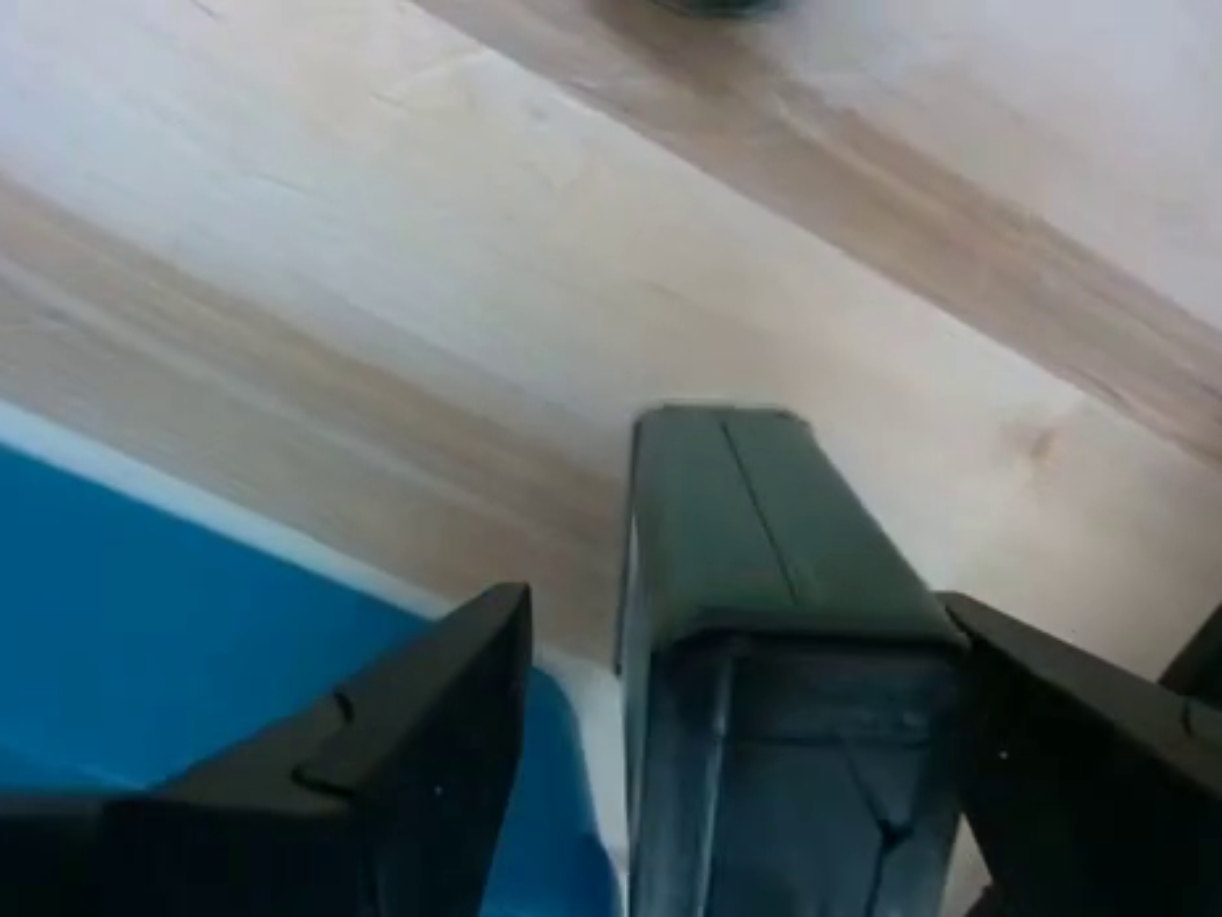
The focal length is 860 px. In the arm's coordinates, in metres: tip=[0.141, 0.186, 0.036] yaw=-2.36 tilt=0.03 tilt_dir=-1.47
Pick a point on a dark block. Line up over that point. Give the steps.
Dark block: at (733, 528)
Where the gripper would land: (732, 623)
Offset right in the picture ~ -0.001 m
Offset up in the picture ~ 0.016 m
Picture right, in the arm's axes = (cos(yaw), sin(yaw)) = (cos(-2.36), sin(-2.36)) = (-0.710, -0.704)
Picture up, in the arm's axes = (-sin(yaw), cos(yaw)) = (0.704, -0.710)
Move = offset right * picture right + offset up * picture up = -0.001 * (-0.710, -0.704) + 0.016 * (0.704, -0.710) = (0.012, -0.011) m
New position = tip + move = (0.141, 0.186) + (0.012, -0.011) = (0.153, 0.175) m
Length of the move = sqrt(0.012**2 + (-0.011)**2) = 0.016 m
Lined up to begin with (within 0.02 m)? 0.016 < 0.02, so yes
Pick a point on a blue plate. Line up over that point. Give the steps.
Blue plate: at (46, 633)
Where the gripper would land: (732, 623)
Offset right in the picture ~ -0.095 m
Offset up in the picture ~ -0.006 m
Picture right, in the arm's axes = (cos(yaw), sin(yaw)) = (cos(-2.36), sin(-2.36)) = (-0.710, -0.704)
Picture up, in the arm's axes = (-sin(yaw), cos(yaw)) = (0.704, -0.710)
Move = offset right * picture right + offset up * picture up = -0.095 * (-0.710, -0.704) + (-0.006) * (0.704, -0.710) = (0.063, 0.071) m
New position = tip + move = (0.141, 0.186) + (0.063, 0.071) = (0.204, 0.257) m
Length of the move = sqrt(0.063**2 + 0.071**2) = 0.095 m
Lined up to begin with (within 0.02 m)? 0.095 >= 0.02, so no
